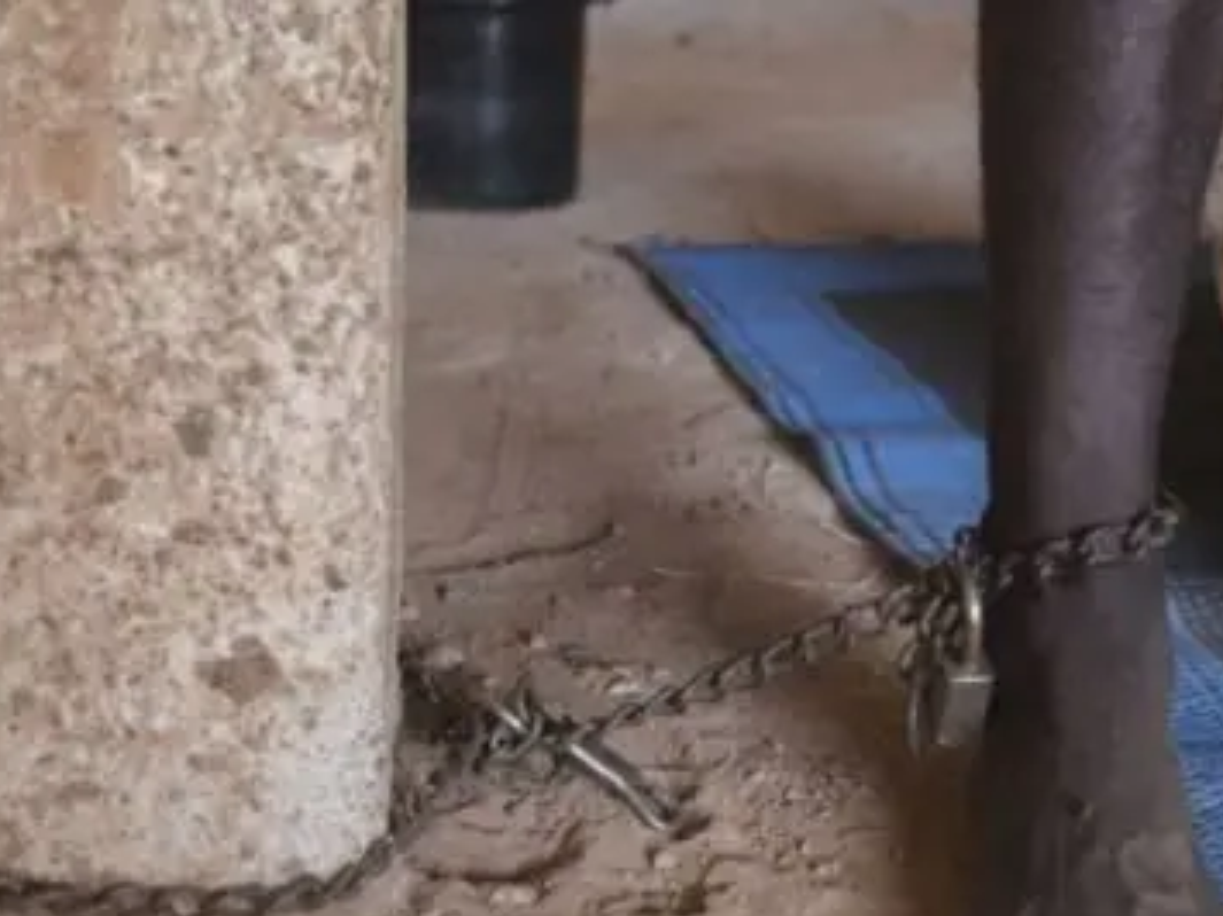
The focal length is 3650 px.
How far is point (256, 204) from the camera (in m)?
1.221
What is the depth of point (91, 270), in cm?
122.7
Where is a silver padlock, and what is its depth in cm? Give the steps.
Position in the image: (952, 680)
Edge pixels: (938, 745), (973, 573)
Size in the image = √((973 - 938)² + (745 - 573)²) = 176 px
Physical size ≈ 6.5 cm
Distance from the camera = focal length × physical size / size in the image = 3650 × 6.5 / 176 = 134.8 cm
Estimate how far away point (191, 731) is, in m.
1.302
